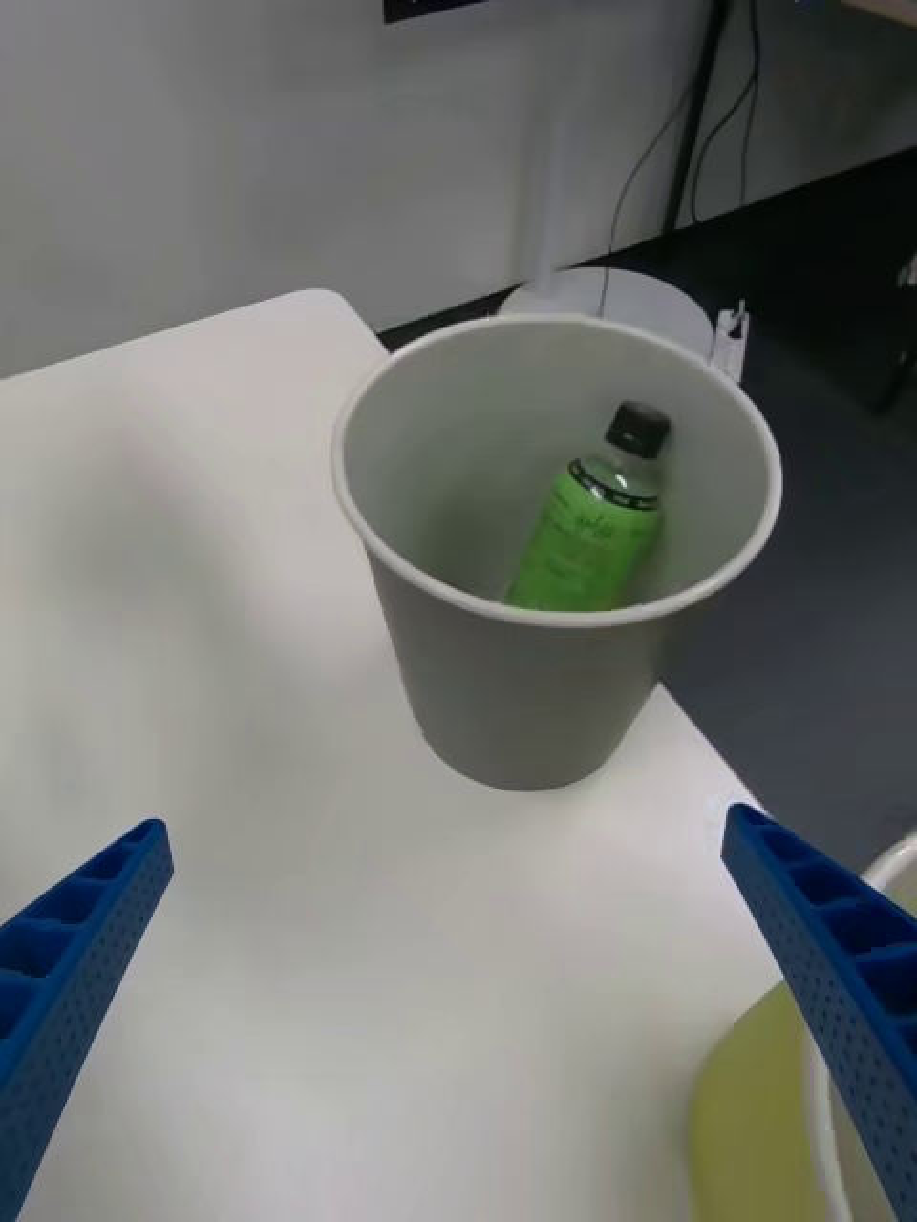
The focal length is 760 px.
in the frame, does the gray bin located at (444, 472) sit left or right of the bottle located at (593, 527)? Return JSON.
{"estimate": "left"}
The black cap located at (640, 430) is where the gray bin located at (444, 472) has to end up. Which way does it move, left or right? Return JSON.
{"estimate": "right"}
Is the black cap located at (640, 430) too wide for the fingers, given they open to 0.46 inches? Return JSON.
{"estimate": true}
